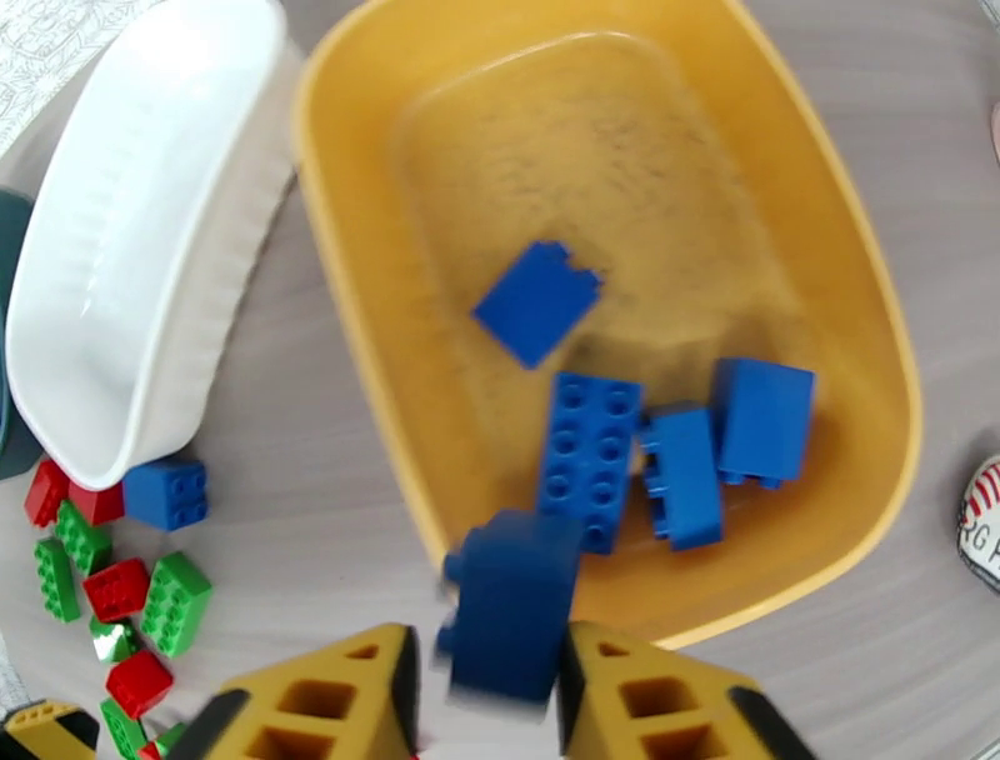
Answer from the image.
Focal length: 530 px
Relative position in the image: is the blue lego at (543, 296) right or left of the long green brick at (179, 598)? right
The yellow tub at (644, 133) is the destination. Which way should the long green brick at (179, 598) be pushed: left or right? right
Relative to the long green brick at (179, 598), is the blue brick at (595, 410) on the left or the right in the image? right
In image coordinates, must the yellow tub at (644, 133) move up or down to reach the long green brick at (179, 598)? down
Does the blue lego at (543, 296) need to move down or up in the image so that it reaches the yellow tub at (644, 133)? up
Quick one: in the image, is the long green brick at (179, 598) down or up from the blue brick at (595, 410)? down
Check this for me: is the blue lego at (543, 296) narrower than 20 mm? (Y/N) N
